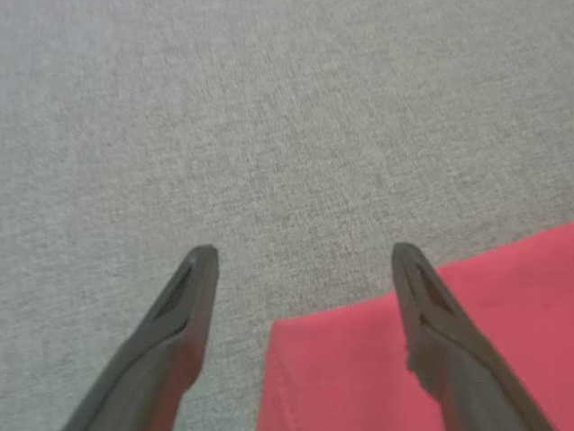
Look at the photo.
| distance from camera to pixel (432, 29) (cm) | 19.5 |
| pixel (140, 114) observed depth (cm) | 17.4 |
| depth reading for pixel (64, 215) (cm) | 15.3 |
